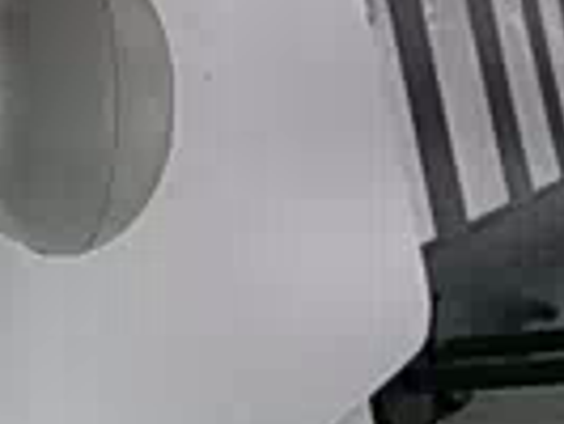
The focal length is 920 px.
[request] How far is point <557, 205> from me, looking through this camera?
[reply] About 4.343 m.
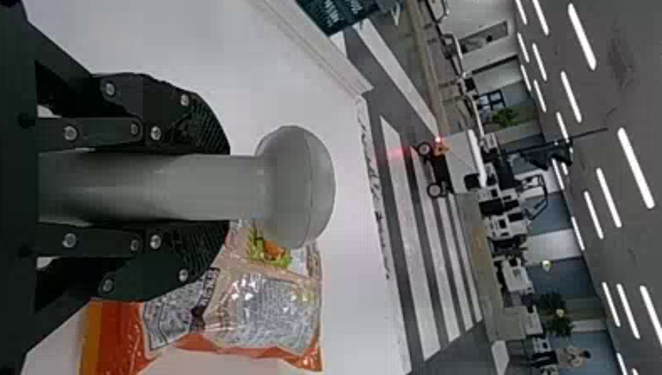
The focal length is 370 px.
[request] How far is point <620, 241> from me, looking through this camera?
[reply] About 7.269 m.
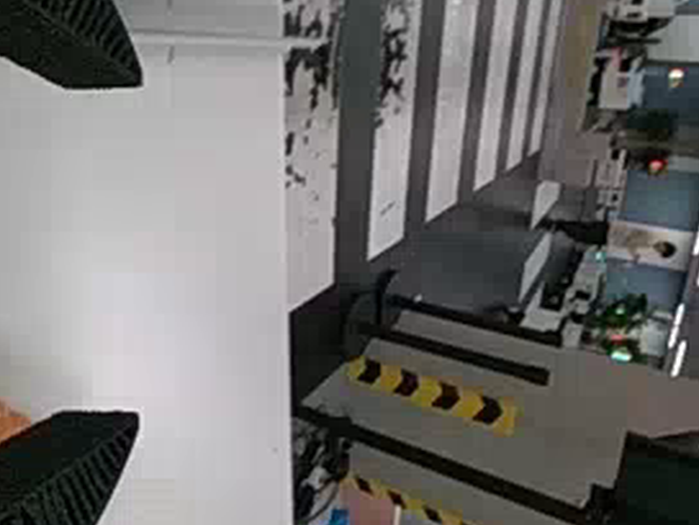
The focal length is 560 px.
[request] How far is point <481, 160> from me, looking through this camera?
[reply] About 4.050 m.
